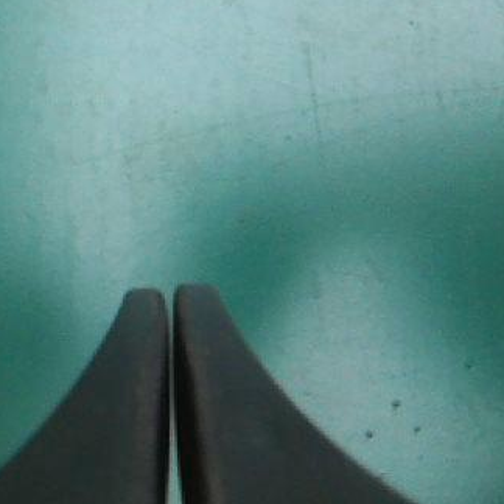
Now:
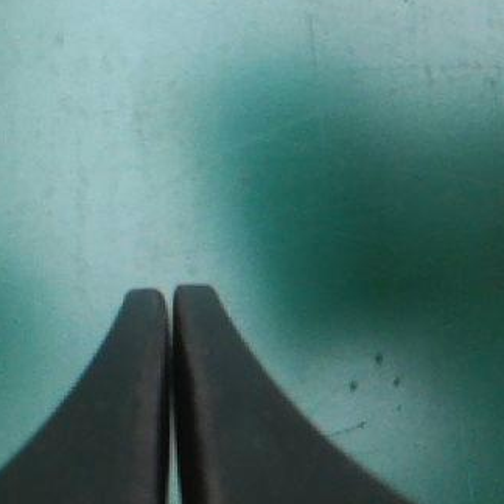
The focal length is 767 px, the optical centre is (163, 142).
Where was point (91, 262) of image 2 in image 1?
[81, 314]
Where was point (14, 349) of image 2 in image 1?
[4, 408]
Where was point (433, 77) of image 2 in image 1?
[444, 101]
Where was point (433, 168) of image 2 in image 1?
[448, 199]
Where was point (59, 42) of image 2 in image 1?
[43, 89]
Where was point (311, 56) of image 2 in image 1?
[310, 88]
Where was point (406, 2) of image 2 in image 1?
[412, 24]
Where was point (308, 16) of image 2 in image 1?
[305, 45]
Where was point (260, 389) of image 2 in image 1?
on the gripper
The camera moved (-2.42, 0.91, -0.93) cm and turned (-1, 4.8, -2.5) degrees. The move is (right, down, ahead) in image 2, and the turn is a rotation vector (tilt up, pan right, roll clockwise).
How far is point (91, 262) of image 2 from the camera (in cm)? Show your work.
In image 1: (81, 314)
Lens distortion: small
Without the rotation = (81, 314) rotated by (1, -4.8, 2.5) degrees = (8, 297)
Disparity in x = 8 − 91 = -83 px
Pixels from centre = 8 − 163 = -155 px
Depth = (focal length × move right − pixels from centre × move ahead) ÷ disparity = (767 × (-2.42) − (-155) × (-0.93)) ÷ (-83) = (-1856.14 − 144.15) ÷ (-83) = -2000.29 ÷ (-83) = 24.1 cm
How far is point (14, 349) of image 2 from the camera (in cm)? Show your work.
In image 1: (4, 408)
Lens distortion: small
Without the rotation = (4, 408) rotated by (1, -4.8, 2.5) degrees = (-75, 390)
Disparity in x = -75 − 14 = -89 px
Pixels from centre = -75 − 163 = -238 px
Depth = (focal length × move right − pixels from centre × move ahead) ÷ disparity = (767 × (-2.42) − (-238) × (-0.93)) ÷ (-89) = (-1856.14 − 221.34) ÷ (-89) = -2077.48 ÷ (-89) = 23.3 cm
